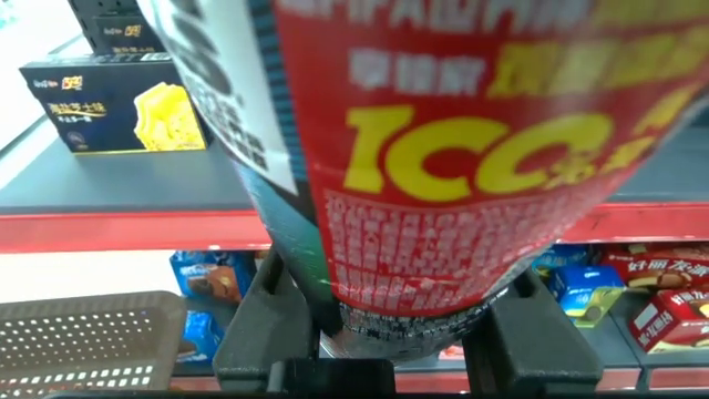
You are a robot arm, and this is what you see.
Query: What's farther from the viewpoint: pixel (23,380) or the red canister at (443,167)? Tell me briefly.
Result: Pixel (23,380).
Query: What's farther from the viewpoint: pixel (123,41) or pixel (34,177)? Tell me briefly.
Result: Pixel (123,41).
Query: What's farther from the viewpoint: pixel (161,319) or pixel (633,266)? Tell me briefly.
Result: Pixel (633,266).
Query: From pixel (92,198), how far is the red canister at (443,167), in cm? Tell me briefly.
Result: My estimate is 42.0 centimetres.
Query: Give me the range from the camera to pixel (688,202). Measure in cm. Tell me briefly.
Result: It's 36.4 centimetres away.
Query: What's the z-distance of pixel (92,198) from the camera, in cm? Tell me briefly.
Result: Roughly 36.1 centimetres.
